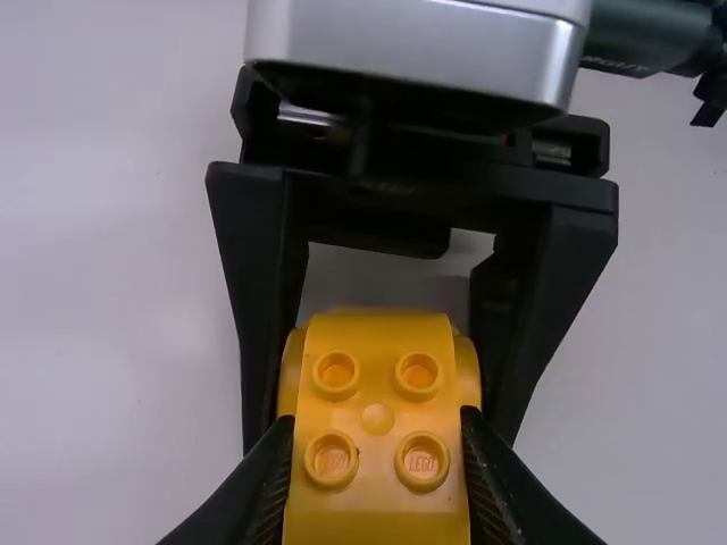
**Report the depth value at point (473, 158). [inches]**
4.0 in.

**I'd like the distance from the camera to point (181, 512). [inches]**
4.9 in.

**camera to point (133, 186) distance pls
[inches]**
7.8 in.

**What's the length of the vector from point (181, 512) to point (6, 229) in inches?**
5.5 in.

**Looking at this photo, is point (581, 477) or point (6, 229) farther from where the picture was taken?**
Point (6, 229).

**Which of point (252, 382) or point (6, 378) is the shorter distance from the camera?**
Point (252, 382).

